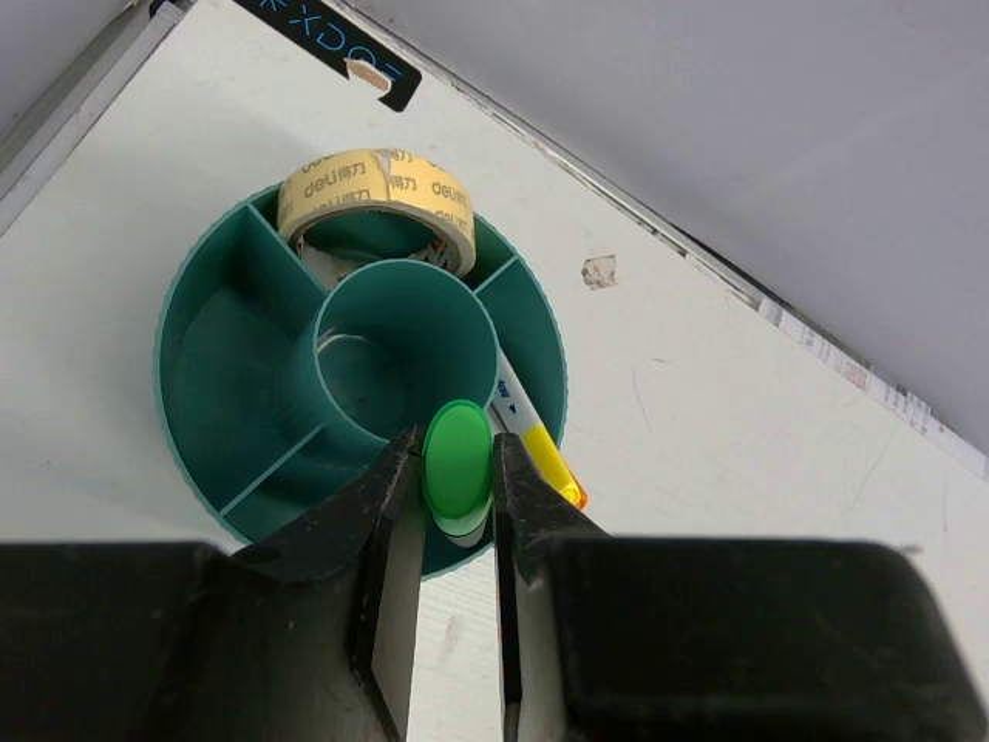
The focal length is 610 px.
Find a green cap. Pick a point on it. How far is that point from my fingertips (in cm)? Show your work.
Where the fingertips would meet: at (461, 445), depth ~ 14.9 cm
Green cap: at (458, 436), depth ~ 12.9 cm
Ahead = object depth - fingertip depth = 12.9 - 14.9 = -2.0 cm
Right of the fingertips ~ 0.0 cm
Down from the fingertips ~ -0.4 cm
Distance = sqrt(ahead**2 + right**2 + down**2) = sqrt((-2.0)**2 + 0.0**2 + (-0.4)**2) = 2.0 cm
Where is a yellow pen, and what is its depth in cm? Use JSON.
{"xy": [513, 405], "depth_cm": 23.3}
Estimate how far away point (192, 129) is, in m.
0.294
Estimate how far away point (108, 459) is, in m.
0.253
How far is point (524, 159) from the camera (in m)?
0.379
